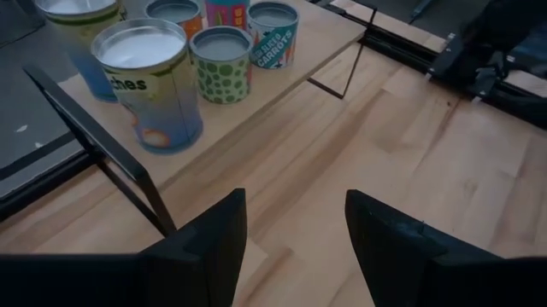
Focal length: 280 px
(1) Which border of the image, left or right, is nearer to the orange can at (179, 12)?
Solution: Left.
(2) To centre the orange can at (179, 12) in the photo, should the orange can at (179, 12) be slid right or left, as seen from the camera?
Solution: Right.
